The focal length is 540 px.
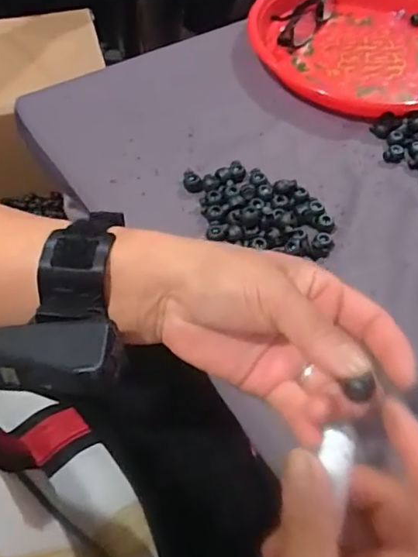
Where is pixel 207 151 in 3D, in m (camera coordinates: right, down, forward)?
(-0.001, -0.118, 0.491)

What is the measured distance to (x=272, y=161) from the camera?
0.489 meters

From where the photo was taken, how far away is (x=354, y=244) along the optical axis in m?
0.440

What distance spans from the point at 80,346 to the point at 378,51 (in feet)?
1.657

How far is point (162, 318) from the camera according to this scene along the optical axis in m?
0.288

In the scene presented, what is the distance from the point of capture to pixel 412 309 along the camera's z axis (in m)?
0.408

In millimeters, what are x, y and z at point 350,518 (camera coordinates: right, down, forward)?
(66, 111, 260)

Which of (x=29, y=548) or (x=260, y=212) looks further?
(x=260, y=212)

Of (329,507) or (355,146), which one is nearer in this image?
(329,507)

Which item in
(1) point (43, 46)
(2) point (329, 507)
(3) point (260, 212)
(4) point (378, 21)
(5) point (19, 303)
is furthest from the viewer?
(1) point (43, 46)

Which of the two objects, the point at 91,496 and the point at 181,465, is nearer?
the point at 91,496

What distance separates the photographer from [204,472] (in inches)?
18.13

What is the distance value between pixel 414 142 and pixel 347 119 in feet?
0.231

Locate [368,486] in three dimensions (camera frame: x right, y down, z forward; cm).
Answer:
(7.2, 9.2, 24.9)

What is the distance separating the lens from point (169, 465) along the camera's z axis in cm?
45.9

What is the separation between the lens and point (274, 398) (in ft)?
0.976

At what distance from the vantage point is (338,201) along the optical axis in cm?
46.5

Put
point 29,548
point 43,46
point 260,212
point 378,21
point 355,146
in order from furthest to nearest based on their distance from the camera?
point 43,46 → point 378,21 → point 355,146 → point 260,212 → point 29,548

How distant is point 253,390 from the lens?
30.0 centimetres

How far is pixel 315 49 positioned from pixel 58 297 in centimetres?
44.5

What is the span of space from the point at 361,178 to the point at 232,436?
253mm

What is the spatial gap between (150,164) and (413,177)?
241mm

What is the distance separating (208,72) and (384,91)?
18.8 cm
